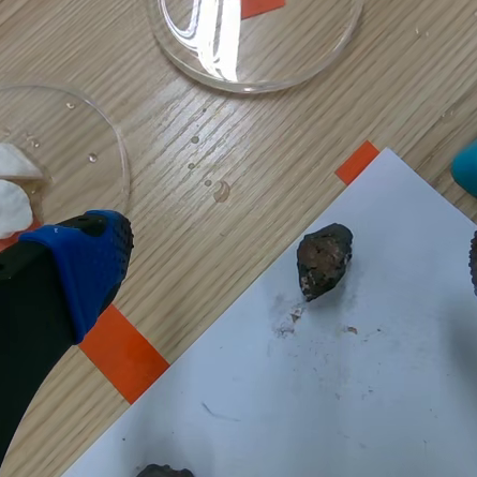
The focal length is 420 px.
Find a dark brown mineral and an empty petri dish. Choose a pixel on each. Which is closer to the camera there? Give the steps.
Dark brown mineral: at (323, 261), depth ≈ 14.0 cm
Empty petri dish: at (250, 15), depth ≈ 17.9 cm
Compare the depths: 14.0 < 17.9
Closer: dark brown mineral
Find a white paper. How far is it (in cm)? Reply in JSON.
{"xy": [357, 391], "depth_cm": 15.1}
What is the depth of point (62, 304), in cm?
9.0
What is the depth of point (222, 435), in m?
0.150
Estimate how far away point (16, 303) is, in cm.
7.6
